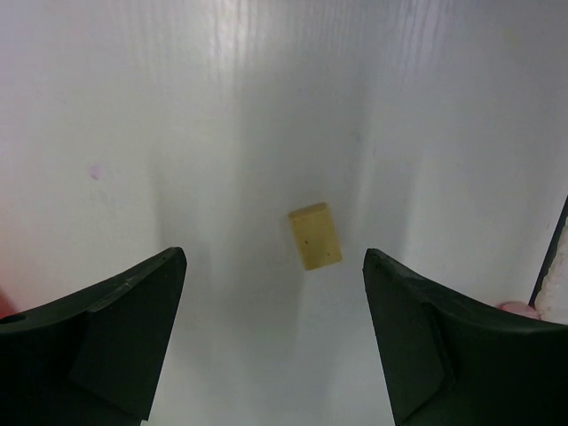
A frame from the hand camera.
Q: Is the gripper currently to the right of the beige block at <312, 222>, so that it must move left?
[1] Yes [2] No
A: 2
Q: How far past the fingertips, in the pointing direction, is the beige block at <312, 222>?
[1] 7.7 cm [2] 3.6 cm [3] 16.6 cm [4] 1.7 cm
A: 2
